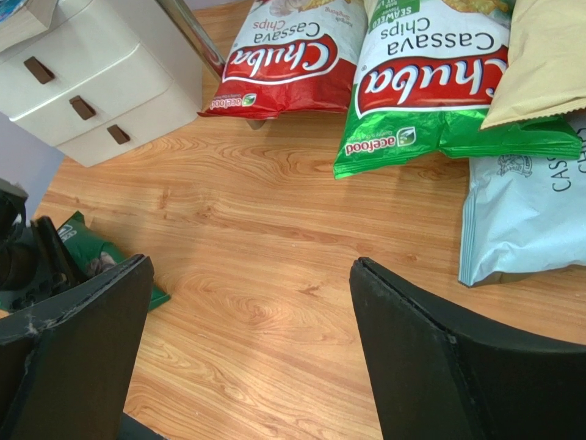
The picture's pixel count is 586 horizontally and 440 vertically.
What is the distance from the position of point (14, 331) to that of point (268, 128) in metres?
0.520

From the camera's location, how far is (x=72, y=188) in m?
0.697

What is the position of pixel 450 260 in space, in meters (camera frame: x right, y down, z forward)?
(0.151, 0.039, 0.400)

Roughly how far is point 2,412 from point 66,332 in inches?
0.84

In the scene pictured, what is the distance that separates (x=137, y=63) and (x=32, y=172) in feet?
1.259

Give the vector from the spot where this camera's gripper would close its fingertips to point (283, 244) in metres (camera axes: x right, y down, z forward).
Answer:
(0.005, 0.013, 0.329)

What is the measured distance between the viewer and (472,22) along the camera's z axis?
0.349 m

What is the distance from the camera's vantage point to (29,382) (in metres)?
0.066

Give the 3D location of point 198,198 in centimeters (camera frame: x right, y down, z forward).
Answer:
(-13.8, -3.1, 56.1)

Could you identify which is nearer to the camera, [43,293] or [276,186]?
[43,293]

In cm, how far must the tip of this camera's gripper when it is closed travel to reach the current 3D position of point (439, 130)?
25.0

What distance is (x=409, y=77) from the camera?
34.4 centimetres

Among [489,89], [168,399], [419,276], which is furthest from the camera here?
[168,399]

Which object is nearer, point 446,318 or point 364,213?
point 446,318

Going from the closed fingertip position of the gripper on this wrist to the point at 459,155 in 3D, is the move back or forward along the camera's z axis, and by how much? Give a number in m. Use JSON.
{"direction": "forward", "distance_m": 0.193}

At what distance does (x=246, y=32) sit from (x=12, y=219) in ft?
1.097

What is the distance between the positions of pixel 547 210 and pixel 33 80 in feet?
2.025

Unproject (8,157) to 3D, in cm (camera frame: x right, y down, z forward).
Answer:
(-54.0, -11.8, 68.7)

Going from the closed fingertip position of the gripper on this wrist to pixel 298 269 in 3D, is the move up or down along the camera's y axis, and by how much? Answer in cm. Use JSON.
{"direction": "down", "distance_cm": 4.0}

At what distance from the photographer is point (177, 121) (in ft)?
2.080

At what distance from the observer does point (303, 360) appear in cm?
41.1

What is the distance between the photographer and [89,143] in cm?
63.9

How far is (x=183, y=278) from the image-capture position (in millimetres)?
513

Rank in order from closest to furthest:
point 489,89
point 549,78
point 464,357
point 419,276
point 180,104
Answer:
1. point 464,357
2. point 549,78
3. point 489,89
4. point 419,276
5. point 180,104

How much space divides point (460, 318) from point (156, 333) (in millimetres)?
472

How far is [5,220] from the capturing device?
34.0 cm
